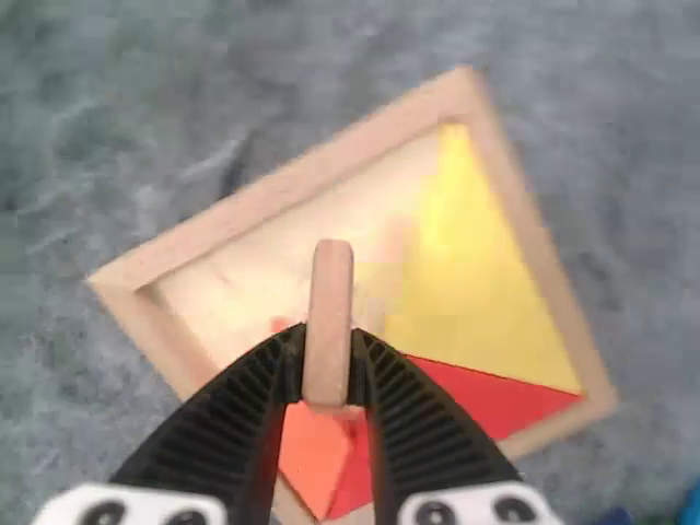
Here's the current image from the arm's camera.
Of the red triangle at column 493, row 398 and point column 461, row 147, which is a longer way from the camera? the red triangle at column 493, row 398
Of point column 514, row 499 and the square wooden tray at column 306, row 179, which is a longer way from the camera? the square wooden tray at column 306, row 179
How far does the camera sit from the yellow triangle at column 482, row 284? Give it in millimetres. 152 millimetres
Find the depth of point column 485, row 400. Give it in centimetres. 16.4 centimetres
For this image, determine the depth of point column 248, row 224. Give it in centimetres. 14.4 centimetres
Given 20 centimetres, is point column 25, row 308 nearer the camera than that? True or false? true
